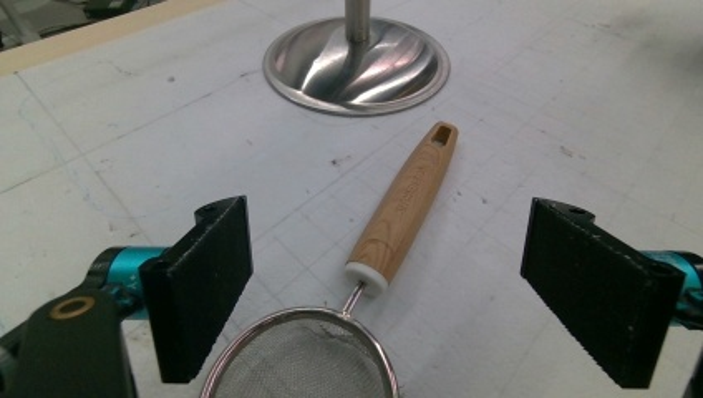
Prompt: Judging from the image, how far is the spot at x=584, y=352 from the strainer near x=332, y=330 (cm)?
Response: 10.7 cm

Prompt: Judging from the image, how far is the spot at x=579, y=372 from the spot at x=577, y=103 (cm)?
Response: 19.6 cm

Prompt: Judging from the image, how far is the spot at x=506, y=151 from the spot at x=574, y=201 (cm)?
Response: 4.9 cm

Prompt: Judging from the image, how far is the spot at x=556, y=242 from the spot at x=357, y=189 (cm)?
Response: 12.8 cm

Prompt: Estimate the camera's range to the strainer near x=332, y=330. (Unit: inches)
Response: 6.1 in

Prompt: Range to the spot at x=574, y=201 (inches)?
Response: 8.0 in

